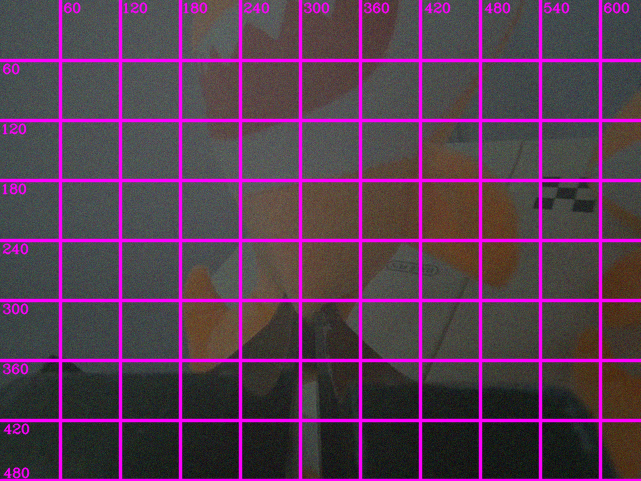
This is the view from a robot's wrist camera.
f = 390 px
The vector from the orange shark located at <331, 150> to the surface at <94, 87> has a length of 0.569 meters.
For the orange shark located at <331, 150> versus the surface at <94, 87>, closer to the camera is the orange shark located at <331, 150>.
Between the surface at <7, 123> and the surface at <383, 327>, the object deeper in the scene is the surface at <7, 123>.
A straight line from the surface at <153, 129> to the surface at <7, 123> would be 0.182 meters long.
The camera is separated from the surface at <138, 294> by 0.724 meters.
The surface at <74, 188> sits 0.593 meters from the camera.
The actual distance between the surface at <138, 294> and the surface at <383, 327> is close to 0.601 meters.
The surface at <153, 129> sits 0.594 meters from the camera.
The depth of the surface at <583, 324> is 0.209 meters.
